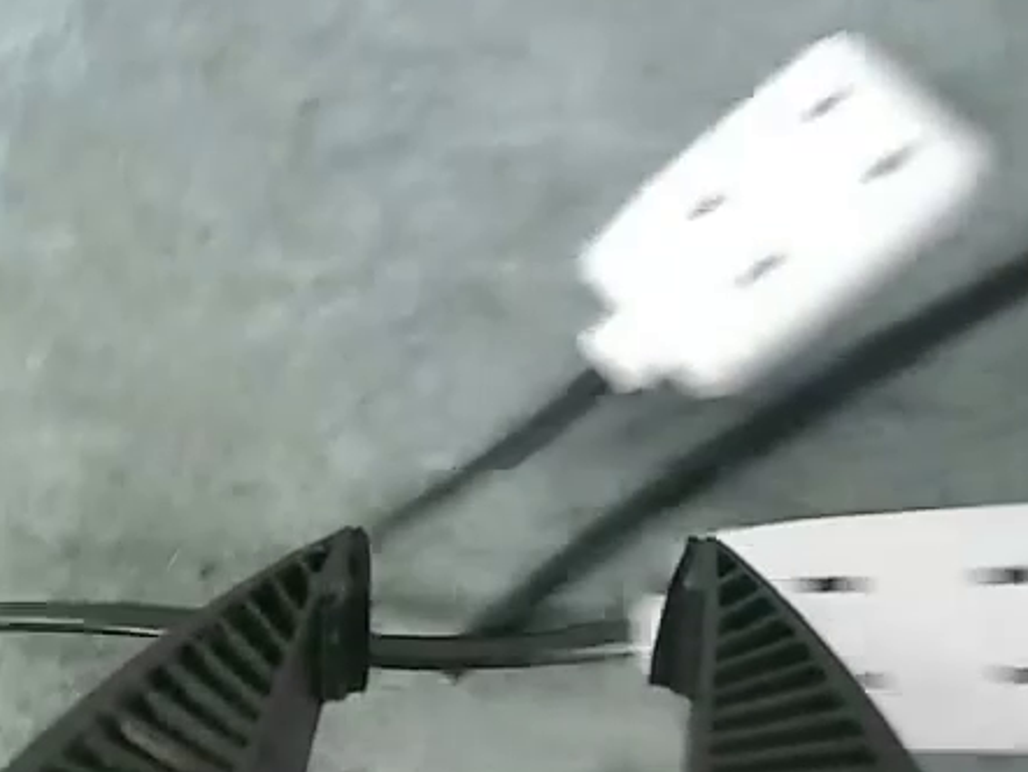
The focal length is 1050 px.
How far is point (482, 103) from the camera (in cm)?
18.4
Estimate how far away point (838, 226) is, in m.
0.144
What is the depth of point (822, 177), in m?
0.145
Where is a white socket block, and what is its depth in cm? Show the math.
Pixel: (777, 212)
Opposite edges: (696, 140), (841, 313)
Apparent size = √((841 − 696)² + (313 − 140)²) = 226 px
Physical size ≈ 3.3 cm
Depth = focal length × physical size / apparent size = 1050 × 3.3 / 226 = 15.3 cm
